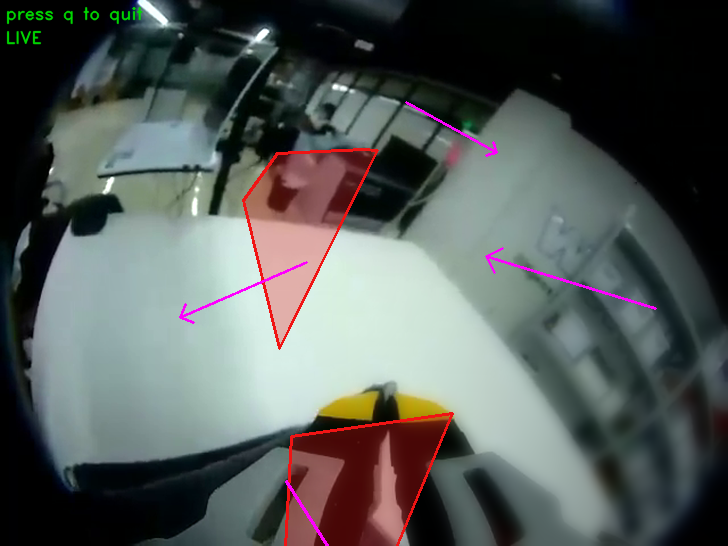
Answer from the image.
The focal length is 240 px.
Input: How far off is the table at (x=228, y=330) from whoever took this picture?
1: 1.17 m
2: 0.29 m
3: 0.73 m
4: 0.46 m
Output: 2
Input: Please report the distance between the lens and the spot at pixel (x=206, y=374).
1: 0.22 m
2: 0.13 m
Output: 1
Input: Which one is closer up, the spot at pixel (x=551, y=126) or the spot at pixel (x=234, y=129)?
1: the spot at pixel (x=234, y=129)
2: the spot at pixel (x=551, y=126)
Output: 1
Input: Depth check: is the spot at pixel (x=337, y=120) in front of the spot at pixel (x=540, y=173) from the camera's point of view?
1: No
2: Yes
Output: 1
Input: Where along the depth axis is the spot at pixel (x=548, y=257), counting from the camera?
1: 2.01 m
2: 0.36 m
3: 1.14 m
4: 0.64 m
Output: 1
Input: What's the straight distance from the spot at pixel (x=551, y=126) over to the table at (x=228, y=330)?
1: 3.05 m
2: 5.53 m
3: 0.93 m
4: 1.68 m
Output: 1
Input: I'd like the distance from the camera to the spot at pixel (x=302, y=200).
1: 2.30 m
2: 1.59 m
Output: 1
